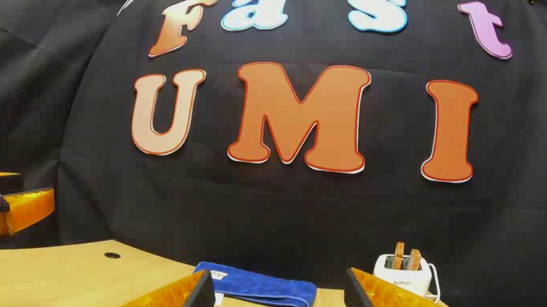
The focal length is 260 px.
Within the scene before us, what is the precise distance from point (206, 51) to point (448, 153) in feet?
2.335

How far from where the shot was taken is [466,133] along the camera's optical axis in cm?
45.1

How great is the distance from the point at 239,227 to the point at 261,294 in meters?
0.191

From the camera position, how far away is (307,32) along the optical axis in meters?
0.619

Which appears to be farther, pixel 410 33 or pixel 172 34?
pixel 172 34

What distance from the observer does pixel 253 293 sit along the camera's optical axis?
44.1cm

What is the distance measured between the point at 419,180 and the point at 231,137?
0.440 metres

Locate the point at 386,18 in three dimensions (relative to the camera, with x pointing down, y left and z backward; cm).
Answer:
(-42.9, -30.9, -57.3)

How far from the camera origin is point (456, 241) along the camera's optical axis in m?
0.424

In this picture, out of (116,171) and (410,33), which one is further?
(116,171)

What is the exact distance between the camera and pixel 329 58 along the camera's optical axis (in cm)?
58.1

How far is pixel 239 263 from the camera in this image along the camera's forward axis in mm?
567

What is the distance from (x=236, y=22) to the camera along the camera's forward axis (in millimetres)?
703

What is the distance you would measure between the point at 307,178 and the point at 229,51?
0.455 metres

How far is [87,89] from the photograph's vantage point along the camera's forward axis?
84.0 cm

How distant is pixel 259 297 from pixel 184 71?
0.698 metres

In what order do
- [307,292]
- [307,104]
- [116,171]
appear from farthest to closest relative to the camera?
[116,171], [307,104], [307,292]

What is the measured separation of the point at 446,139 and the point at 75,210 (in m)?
1.144

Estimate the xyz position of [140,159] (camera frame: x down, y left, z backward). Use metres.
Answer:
(0.016, 0.389, -0.685)

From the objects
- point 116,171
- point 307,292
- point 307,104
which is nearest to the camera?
point 307,292

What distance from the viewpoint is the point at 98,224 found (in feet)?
2.238

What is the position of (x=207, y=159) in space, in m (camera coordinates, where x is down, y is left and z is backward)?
(0.017, 0.164, -0.622)

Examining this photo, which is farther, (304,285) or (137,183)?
(137,183)
